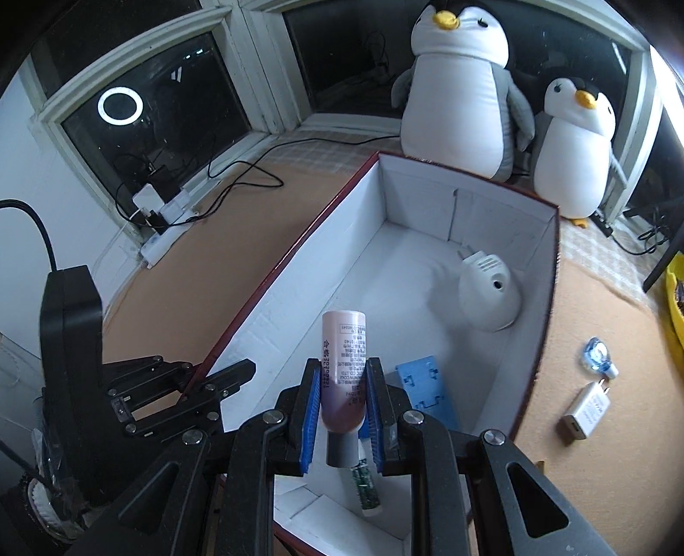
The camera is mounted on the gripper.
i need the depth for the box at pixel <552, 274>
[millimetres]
144 mm.

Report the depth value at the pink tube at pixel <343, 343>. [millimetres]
111 mm.

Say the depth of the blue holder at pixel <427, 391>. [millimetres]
199 mm.

